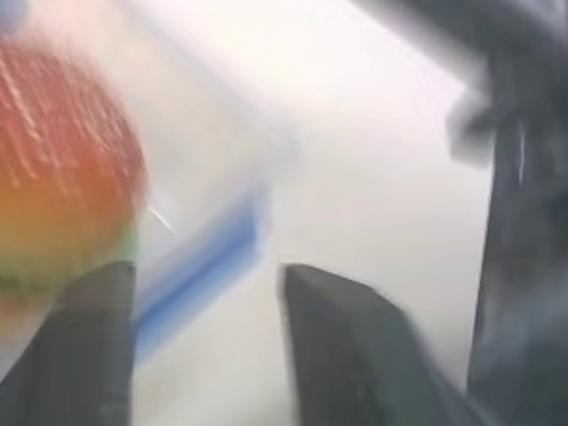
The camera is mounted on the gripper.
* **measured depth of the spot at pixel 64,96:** 0.226 metres
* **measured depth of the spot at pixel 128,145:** 0.237 metres
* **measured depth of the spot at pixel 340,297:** 0.083 metres
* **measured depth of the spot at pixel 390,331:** 0.078 metres
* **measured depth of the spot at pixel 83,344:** 0.072 metres
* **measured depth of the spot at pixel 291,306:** 0.092 metres
